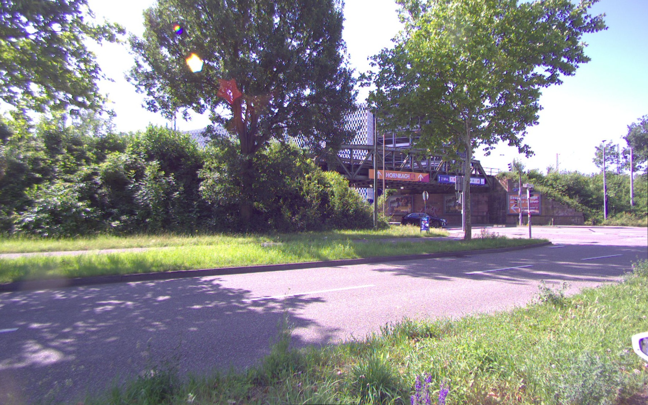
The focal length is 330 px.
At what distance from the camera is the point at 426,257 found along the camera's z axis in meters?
11.7

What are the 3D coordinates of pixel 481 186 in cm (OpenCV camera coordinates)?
(2253, -251, 4835)

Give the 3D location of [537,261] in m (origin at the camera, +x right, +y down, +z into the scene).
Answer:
(6.57, 1.68, 10.33)

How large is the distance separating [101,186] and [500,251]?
2073cm

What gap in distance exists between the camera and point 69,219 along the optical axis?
55.3 feet

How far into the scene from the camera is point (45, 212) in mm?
15678

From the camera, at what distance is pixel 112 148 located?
76.5 ft

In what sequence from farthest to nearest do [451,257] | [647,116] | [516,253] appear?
[647,116], [516,253], [451,257]

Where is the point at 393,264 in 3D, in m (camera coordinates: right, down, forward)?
(2.01, 1.70, 9.96)

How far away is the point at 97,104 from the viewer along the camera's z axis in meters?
8.70

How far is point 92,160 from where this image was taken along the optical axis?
2095 cm

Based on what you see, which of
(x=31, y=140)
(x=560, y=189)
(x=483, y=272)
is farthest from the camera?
(x=560, y=189)

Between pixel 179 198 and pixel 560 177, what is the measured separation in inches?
1911

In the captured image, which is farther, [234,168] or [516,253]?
[234,168]

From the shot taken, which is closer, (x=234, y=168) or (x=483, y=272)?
(x=483, y=272)

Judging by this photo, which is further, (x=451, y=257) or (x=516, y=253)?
(x=516, y=253)

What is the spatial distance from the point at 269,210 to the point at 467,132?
13.4 m

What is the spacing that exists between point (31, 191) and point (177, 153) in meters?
8.58

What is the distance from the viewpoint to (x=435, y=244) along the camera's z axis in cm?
1485

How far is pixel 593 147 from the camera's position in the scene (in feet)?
168

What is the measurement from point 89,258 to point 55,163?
1482cm

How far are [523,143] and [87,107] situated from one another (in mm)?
19344

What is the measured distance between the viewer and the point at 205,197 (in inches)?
931
